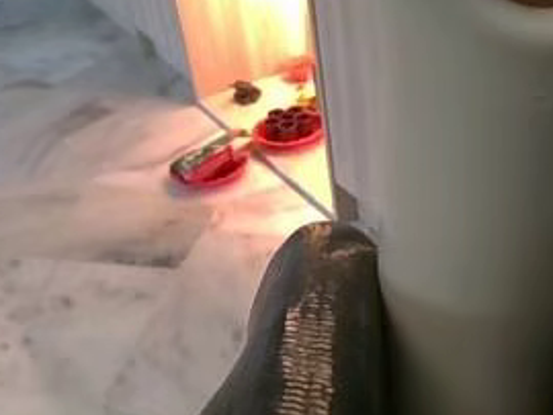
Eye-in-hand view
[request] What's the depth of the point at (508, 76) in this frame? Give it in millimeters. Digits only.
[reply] 61
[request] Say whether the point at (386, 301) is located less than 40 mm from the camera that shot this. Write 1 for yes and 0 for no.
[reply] 0
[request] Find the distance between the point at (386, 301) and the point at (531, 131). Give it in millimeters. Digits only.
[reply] 23
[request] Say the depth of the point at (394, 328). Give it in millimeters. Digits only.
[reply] 79
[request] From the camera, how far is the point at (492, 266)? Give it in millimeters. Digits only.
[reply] 70
